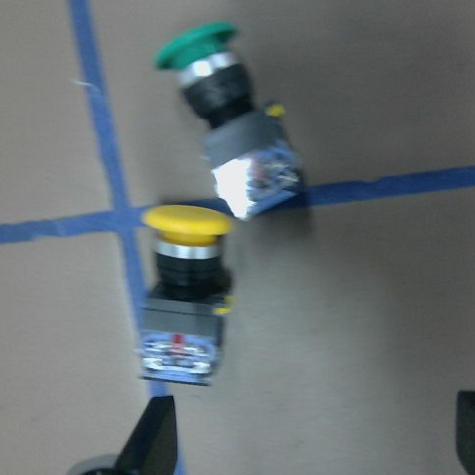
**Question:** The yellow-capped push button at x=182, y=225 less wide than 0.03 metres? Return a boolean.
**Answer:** True

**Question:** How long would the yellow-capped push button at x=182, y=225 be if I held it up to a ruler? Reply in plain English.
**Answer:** The true length of the yellow-capped push button at x=182, y=225, not its pixel size, is 1.5 inches.

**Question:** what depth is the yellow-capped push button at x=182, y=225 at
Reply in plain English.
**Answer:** The distance from the camera to the yellow-capped push button at x=182, y=225 is 8.3 inches.

